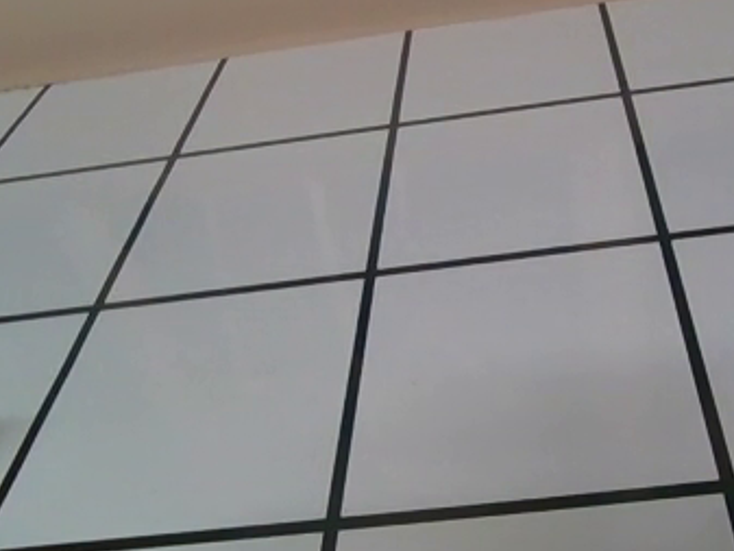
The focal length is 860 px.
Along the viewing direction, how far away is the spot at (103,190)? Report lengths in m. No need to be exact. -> 0.39 metres, roughly.
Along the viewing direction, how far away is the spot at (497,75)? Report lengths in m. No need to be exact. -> 0.39 metres, roughly.
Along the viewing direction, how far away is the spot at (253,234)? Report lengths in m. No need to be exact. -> 0.33 metres, roughly.
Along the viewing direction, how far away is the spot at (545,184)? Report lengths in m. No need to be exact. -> 0.31 metres, roughly.
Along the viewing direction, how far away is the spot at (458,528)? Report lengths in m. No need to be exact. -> 0.21 metres, roughly.
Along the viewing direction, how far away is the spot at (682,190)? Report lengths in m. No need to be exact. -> 0.29 metres, roughly.
